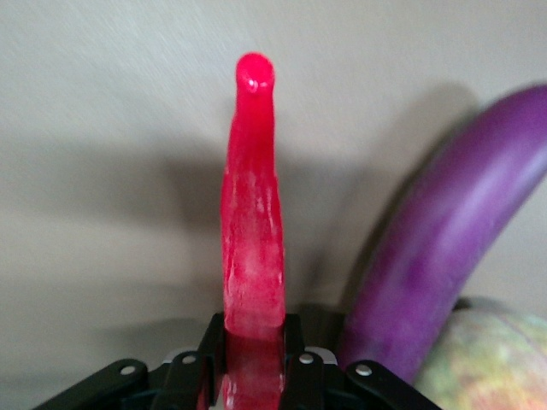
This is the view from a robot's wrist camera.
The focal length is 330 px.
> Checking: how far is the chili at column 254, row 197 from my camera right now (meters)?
about 0.118 m
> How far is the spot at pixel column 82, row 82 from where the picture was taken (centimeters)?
about 12.1 cm
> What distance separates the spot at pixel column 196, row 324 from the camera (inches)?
about 6.2 in
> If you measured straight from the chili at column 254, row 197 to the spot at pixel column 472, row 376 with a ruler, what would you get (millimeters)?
about 114 mm
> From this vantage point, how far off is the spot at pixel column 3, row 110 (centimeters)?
about 11.8 cm
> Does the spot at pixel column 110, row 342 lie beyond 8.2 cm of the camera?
yep
